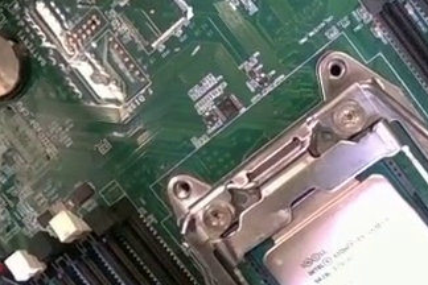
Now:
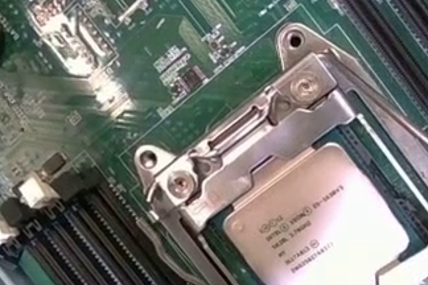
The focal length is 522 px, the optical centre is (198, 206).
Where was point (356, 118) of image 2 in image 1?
[401, 150]
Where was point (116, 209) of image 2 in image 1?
[148, 241]
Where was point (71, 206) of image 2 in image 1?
[102, 238]
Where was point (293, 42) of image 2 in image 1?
[334, 71]
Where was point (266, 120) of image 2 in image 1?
[307, 152]
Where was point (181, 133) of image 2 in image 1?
[216, 164]
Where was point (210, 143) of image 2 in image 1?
[249, 174]
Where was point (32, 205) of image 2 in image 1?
[63, 239]
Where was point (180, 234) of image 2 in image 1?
[214, 266]
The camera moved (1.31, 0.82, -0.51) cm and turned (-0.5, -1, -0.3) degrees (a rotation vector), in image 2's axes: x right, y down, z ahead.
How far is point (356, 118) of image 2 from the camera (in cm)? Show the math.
Same point in image 1: (401, 150)
Lens distortion: small
Corrected for the turn = (401, 150) rotated by (0.5, 1, 0.3) degrees = (412, 146)
Shift in x = 412 - 356 = 56 px
Pixels from centre = 412 - 198 = 214 px
Depth = (focal length * move right - pixels from centre * move ahead) / shift = (522 * 1.31 - 214 * (-0.51)) / 56 = (683.82 - (-109.14)) / 56 = 792.96 / 56 = 14.2 cm
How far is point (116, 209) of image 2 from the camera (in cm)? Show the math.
Same point in image 1: (148, 241)
Lens distortion: small
Corrected for the turn = (148, 241) rotated by (0.5, 1, 0.3) degrees = (157, 236)
Shift in x = 157 - 116 = 41 px
Pixels from centre = 157 - 198 = -41 px
Depth = (focal length * move right - pixels from centre * move ahead) / shift = (522 * 1.31 - (-41) * (-0.51)) / 41 = (683.82 - 20.91) / 41 = 662.91 / 41 = 16.2 cm
